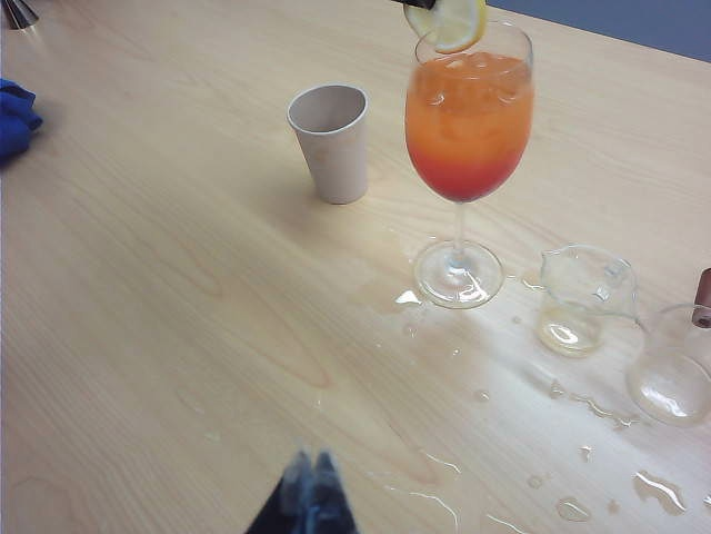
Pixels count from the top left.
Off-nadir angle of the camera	40 degrees
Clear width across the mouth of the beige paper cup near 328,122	7 centimeters
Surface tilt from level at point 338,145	80 degrees
